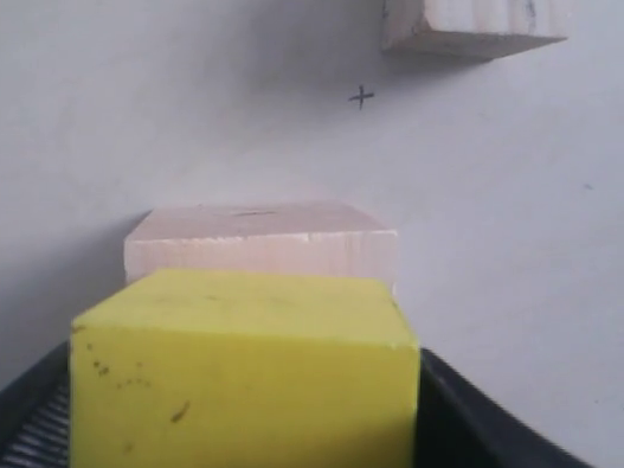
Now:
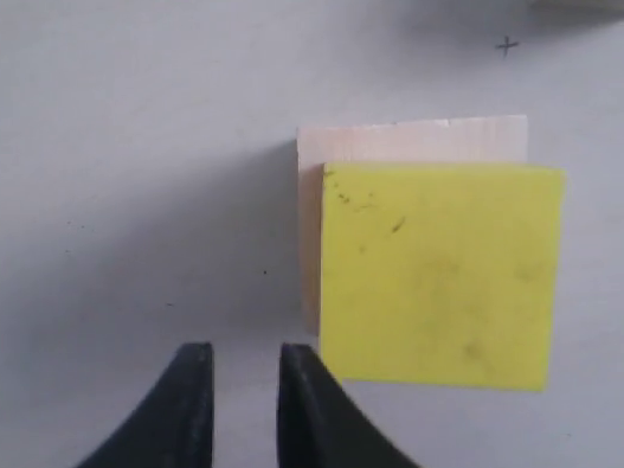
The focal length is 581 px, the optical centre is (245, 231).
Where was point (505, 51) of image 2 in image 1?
[360, 103]
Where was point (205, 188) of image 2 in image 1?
[31, 279]
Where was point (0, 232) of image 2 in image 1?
out of view
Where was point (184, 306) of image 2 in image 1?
hidden
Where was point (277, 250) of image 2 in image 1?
hidden
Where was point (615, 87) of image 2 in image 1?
[476, 136]
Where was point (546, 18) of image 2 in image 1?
[401, 65]
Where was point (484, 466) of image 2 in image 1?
out of view
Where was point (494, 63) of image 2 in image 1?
[350, 116]
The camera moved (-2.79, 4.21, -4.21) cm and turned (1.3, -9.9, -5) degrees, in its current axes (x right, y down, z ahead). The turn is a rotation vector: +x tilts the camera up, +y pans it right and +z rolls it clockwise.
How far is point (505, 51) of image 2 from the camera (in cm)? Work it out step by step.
Match in image 1: (360, 103)
Lens distortion: small
Corrected for the turn = (360, 103) rotated by (-1.3, 9.9, 5) degrees = (479, 126)
Shift in y = 126 - 51 = 75 px
Pixels from centre = 126 - 231 = -105 px
Depth = (focal length × move down - pixels from centre × move ahead) / shift = (581 × 4.21 - (-105) × (-4.21)) / 75 = (2446.01 - 442.05) / 75 = 2003.96 / 75 = 26.7 cm
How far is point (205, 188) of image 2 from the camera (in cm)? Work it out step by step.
Match in image 1: (31, 279)
Lens distortion: small
Corrected for the turn = (31, 279) rotated by (-1.3, 9.9, 5) degrees = (135, 276)
Shift in y = 276 - 188 = 88 px
Pixels from centre = 276 - 231 = 45 px
Depth = (focal length × move down - pixels from centre × move ahead) / shift = (581 × 4.21 - 45 × (-4.21)) / 88 = (2446.01 - (-189.45)) / 88 = 2635.46 / 88 = 29.9 cm
